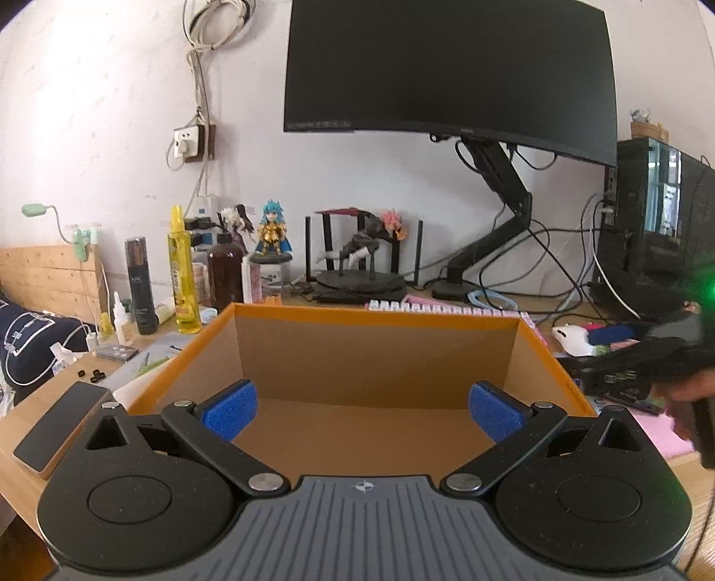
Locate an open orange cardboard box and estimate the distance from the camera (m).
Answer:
[550,358], 0.234 m

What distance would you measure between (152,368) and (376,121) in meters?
0.47

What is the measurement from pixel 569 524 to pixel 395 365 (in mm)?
286

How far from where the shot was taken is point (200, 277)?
557 mm

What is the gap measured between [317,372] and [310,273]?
44.9 cm

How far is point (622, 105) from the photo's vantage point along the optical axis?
22.18 inches

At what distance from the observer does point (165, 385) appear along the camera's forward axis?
195 millimetres

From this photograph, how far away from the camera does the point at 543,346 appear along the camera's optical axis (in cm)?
24.8

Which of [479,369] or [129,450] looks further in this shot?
[479,369]

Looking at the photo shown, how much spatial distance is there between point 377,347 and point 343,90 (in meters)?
0.40

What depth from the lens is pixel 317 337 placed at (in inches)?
12.60

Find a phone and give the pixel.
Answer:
(58, 429)

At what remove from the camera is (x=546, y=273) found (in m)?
0.75

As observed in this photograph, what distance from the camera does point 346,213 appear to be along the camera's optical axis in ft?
2.31

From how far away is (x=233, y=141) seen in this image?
72.8cm

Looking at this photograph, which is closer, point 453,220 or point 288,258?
point 288,258

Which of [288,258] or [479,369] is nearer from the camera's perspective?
[479,369]

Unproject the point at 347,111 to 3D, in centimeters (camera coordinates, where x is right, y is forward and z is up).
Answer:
(-3.1, 46.0, 30.0)

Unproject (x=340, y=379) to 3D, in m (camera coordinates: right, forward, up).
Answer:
(-0.027, 0.335, -0.076)
